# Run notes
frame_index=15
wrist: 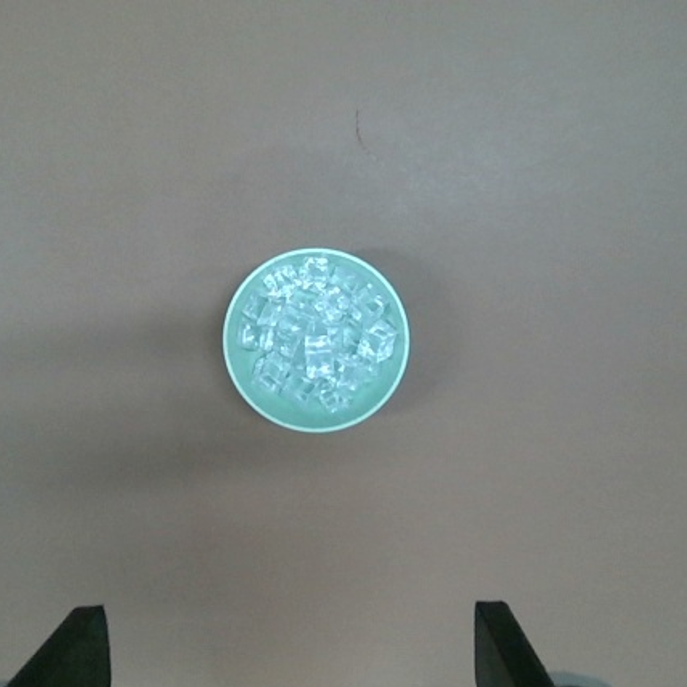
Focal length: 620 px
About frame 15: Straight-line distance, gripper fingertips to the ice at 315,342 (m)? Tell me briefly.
My estimate: 0.318 meters.
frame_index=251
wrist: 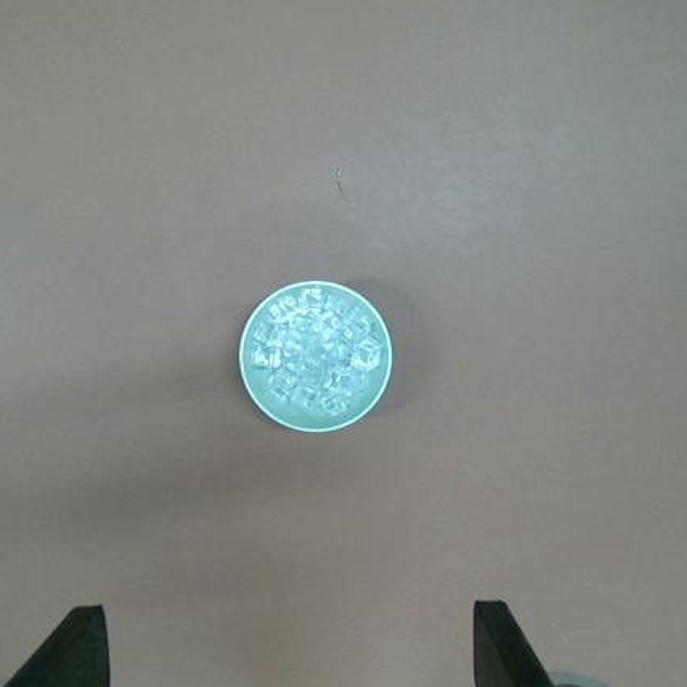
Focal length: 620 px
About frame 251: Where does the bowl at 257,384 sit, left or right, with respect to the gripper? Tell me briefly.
It's left for the bowl at 257,384.
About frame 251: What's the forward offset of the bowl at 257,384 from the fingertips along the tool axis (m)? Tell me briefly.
The bowl at 257,384: 0.405 meters.
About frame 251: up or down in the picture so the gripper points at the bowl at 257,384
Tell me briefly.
Nudge it up.
